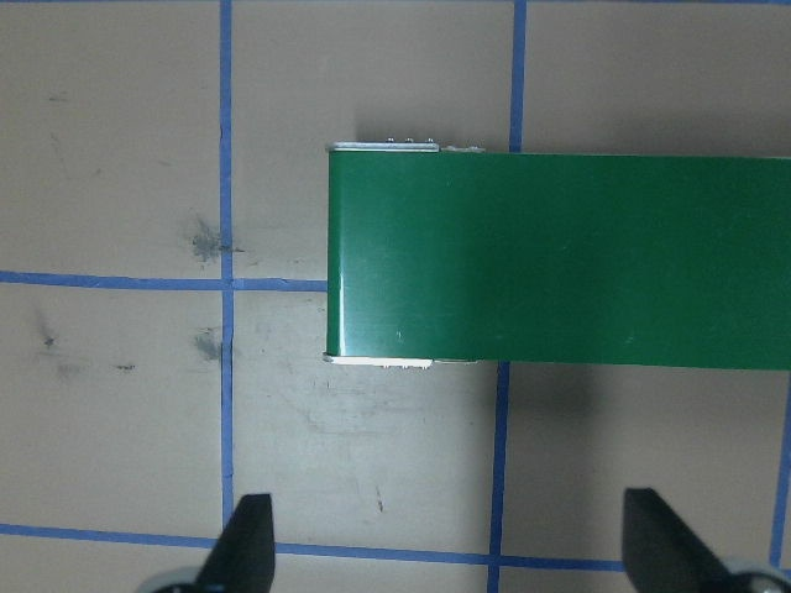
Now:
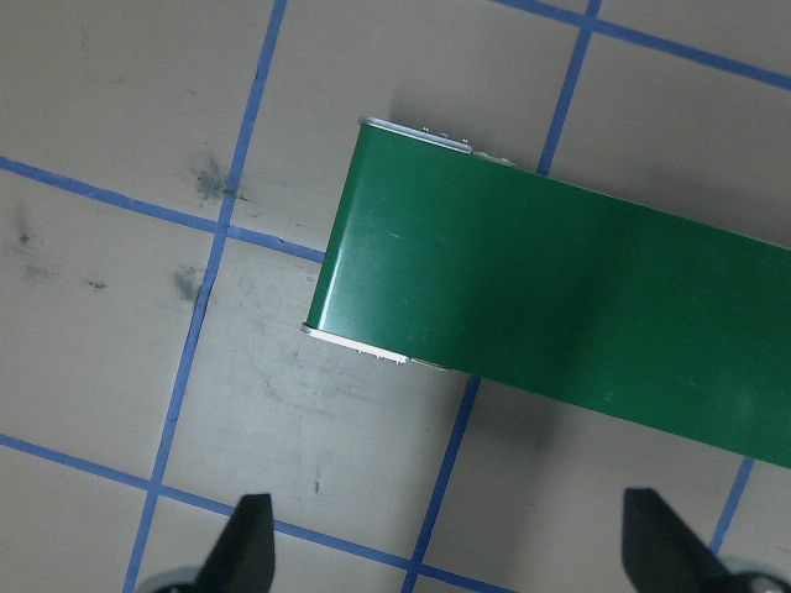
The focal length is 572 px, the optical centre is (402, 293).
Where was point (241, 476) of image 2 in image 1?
[306, 513]
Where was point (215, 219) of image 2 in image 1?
[219, 276]
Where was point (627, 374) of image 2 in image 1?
[647, 322]
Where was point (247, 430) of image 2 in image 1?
[300, 468]
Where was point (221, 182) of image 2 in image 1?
[215, 240]
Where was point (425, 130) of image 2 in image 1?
[390, 140]
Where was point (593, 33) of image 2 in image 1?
[528, 4]
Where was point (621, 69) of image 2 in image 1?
[564, 30]
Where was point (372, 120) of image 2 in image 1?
[338, 145]
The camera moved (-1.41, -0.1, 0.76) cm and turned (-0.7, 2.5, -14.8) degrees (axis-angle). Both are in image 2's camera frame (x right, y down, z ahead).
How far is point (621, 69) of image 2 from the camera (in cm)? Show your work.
In image 1: (564, 30)
Lens distortion: small
With the camera's turn undone = (564, 30) rotated by (0.7, -2.5, 14.8) degrees = (600, 72)
Parallax in x = 600 - 621 = -21 px
Pixels from centre = 600 - 402 = 198 px
Depth = (focal length * move right - pixels from centre * move ahead) / parallax = (572 * (-1.41) - 198 * 0.76) / (-21) = (-806.52 - 150.48) / (-21) = -957 / (-21) = 45.6 cm
